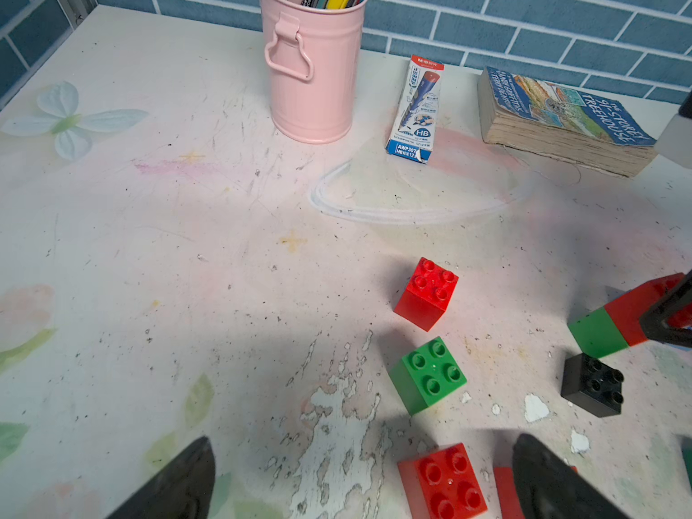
the pink pen cup at (311, 39) distance (gripper tips) = 28 cm
closer object to fingertips the small green brick at (425, 375) vs the green square at (599, 339) = the small green brick
